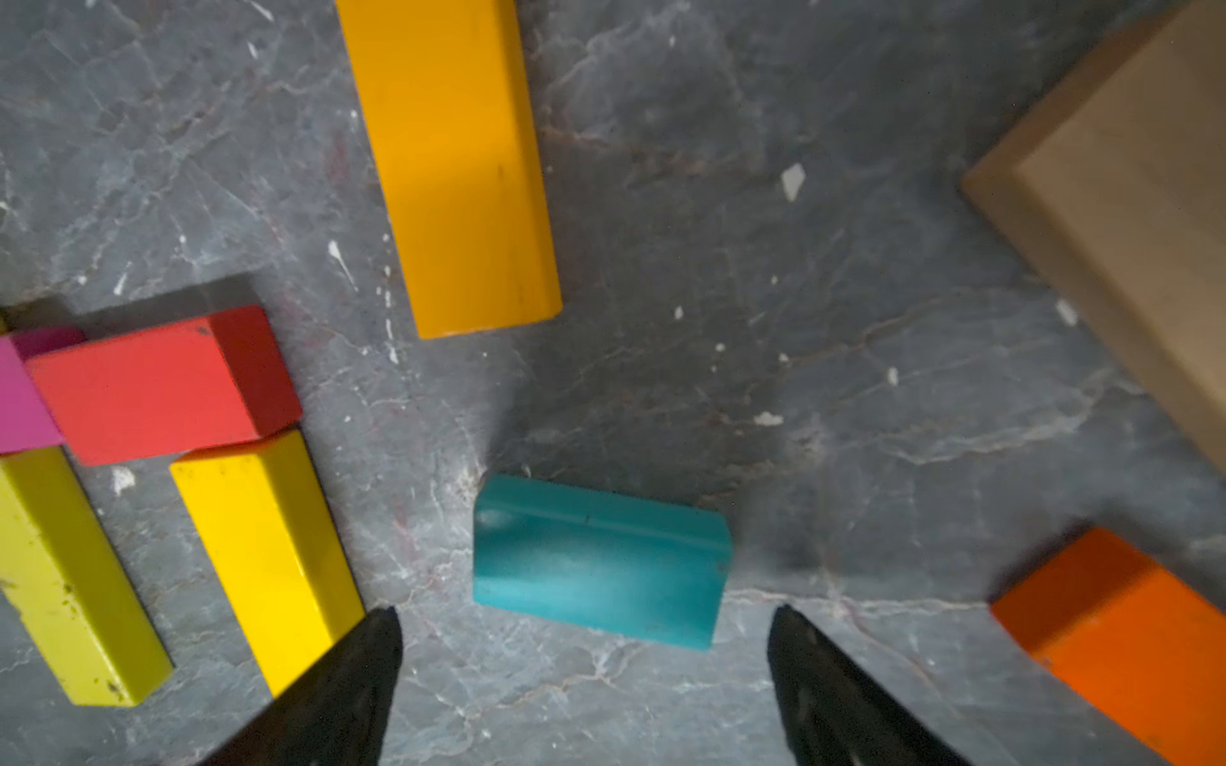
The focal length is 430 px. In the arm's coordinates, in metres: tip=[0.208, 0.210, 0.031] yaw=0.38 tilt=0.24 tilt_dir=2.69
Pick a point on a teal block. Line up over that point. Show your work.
Teal block: pixel (596, 559)
Where the gripper would land: (605, 598)
Offset right in the picture ≈ -0.003 m
Offset up in the picture ≈ 0.010 m
Picture right, in the arm's axes = (cos(yaw), sin(yaw)) = (cos(0.38), sin(0.38)) = (0.929, 0.371)
Picture up, in the arm's axes = (-sin(yaw), cos(yaw)) = (-0.371, 0.929)
Move = offset right * picture right + offset up * picture up = -0.003 * (0.929, 0.371) + 0.010 * (-0.371, 0.929) = (-0.006, 0.008) m
New position = tip + move = (0.208, 0.210) + (-0.006, 0.008) = (0.202, 0.218) m
Distance to move = sqrt((-0.006)^2 + 0.008^2) = 0.010 m
Lined up before the move (within 0.02 m)? 0.010 < 0.02, so yes
